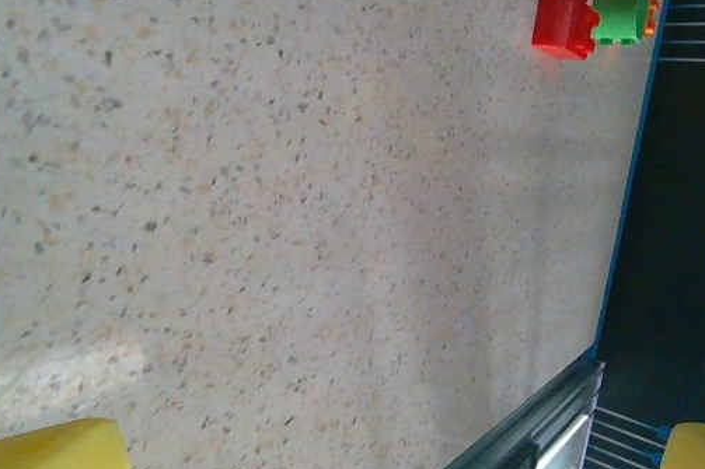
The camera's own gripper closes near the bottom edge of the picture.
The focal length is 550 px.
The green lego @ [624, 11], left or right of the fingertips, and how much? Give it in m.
Around 0.161 metres right.
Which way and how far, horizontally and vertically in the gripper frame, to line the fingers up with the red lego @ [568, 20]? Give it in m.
Go 0.105 metres right and 0.047 metres up.
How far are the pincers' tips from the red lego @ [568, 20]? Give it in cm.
The gap is 31.4 centimetres.
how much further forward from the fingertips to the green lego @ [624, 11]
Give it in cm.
That'd be 35.3 centimetres.
